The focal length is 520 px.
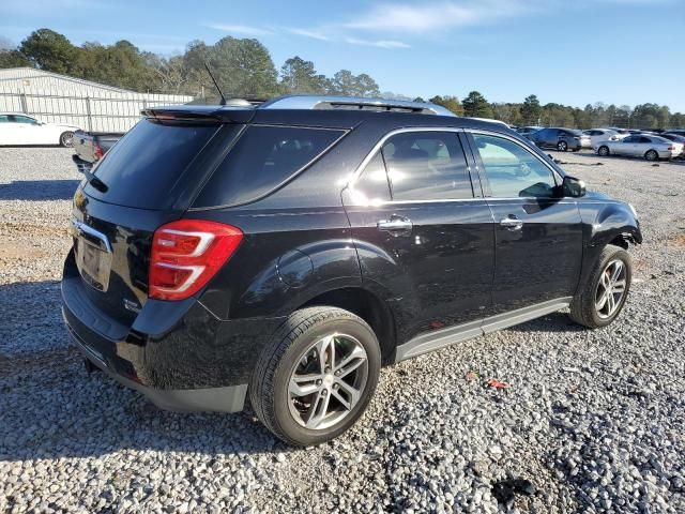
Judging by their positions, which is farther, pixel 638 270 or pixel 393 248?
pixel 638 270

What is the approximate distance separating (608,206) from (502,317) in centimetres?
165

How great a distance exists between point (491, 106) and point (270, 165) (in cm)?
5866

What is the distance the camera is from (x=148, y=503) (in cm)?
247

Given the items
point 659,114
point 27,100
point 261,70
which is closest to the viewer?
point 27,100

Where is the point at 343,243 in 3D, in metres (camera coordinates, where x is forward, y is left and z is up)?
(2.83, 0.00, 0.07)

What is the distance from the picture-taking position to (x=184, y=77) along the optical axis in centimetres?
5572

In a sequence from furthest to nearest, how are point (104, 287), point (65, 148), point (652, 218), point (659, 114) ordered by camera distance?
point (659, 114)
point (65, 148)
point (652, 218)
point (104, 287)

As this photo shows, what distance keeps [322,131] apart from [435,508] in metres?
2.05

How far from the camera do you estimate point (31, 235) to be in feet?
24.0

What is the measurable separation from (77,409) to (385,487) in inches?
76.1

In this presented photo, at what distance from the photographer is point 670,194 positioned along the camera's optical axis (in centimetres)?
1541

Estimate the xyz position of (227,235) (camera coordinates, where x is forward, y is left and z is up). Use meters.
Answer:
(2.49, 0.55, 0.10)

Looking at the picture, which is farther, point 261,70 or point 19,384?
point 261,70

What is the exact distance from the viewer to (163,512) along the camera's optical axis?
2418 millimetres

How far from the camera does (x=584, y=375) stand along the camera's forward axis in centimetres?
396

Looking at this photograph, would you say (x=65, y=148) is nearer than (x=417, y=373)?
No

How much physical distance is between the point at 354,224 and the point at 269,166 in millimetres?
565

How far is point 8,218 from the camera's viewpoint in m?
8.26

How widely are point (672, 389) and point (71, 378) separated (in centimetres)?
424

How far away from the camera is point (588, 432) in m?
3.18

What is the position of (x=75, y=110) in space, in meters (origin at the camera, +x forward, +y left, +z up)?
(29.38, 15.07, 8.24)

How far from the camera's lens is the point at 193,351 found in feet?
8.23
